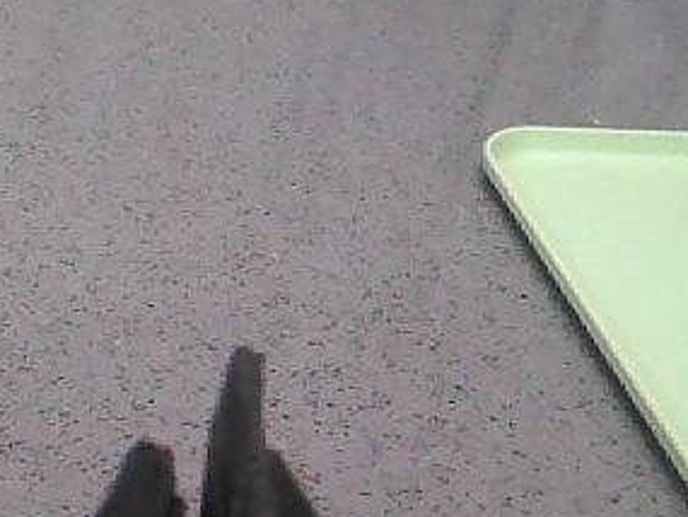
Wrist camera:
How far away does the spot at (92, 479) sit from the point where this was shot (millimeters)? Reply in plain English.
Seen from the camera, the spot at (92, 479) lies at a depth of 347 millimeters.
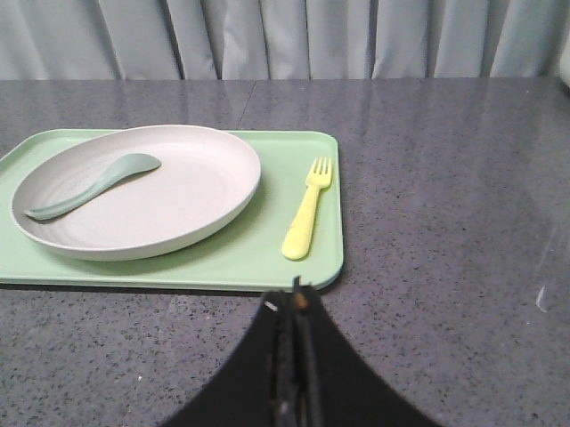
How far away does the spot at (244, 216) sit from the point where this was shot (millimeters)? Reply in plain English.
Seen from the camera, the spot at (244, 216) lies at a depth of 403 millimeters.
